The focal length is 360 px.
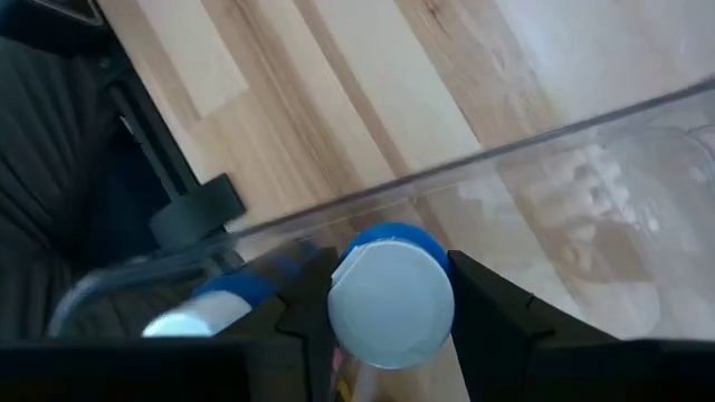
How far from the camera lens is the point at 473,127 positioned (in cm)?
17.8

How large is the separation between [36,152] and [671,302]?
686mm

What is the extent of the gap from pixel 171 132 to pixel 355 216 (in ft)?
0.38

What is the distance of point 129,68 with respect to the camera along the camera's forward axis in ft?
0.68

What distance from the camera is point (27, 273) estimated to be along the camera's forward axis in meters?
0.49

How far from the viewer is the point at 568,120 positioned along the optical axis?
0.559 feet

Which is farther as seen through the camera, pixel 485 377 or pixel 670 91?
pixel 670 91

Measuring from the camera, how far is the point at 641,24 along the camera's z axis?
16.2 cm

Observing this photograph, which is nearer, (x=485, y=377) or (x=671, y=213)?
(x=485, y=377)

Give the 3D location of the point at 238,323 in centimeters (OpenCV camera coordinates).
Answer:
(-2.1, 2.1, 6.3)

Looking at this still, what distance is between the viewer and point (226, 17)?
0.20 m

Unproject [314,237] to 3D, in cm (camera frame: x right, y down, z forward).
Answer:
(-2.3, 1.9, 19.6)

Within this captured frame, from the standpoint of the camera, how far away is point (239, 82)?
7.75 inches

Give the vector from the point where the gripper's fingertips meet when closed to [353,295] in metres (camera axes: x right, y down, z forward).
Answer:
(-0.011, 0.001, -0.034)

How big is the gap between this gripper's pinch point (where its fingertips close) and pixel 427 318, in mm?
35

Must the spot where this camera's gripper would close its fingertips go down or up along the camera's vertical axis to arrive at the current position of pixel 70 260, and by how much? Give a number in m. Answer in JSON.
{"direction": "down", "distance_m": 0.070}

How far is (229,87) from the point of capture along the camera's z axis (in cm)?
19.8

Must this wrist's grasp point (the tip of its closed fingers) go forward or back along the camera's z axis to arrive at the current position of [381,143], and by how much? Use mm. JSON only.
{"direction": "forward", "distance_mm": 77}

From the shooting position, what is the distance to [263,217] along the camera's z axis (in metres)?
0.20

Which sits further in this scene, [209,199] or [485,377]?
[209,199]

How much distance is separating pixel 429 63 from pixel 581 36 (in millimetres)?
70

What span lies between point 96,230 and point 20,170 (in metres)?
0.12

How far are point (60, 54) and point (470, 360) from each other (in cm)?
24.4

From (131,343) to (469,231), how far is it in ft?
0.55

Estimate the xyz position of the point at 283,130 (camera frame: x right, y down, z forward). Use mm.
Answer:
(-40, -39, 195)
